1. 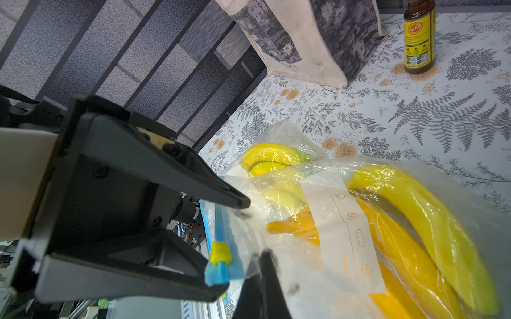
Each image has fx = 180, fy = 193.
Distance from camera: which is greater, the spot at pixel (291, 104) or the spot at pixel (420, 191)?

The more distant is the spot at pixel (291, 104).

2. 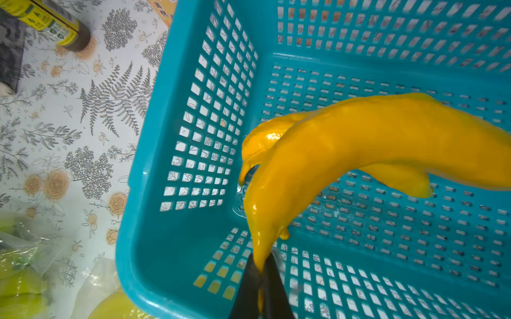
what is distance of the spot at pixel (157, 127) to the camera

Depth: 119mm.

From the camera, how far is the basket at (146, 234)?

The depth is 118mm.

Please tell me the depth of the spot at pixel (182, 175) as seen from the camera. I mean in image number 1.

The camera is 90mm from the spot at pixel (182, 175).

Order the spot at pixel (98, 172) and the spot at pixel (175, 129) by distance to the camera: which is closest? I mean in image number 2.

Looks like the spot at pixel (175, 129).

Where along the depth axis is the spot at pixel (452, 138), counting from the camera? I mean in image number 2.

That's 97mm.

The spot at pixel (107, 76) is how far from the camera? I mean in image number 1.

Estimated at 558mm.

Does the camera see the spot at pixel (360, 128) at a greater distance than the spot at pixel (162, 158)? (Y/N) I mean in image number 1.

Y

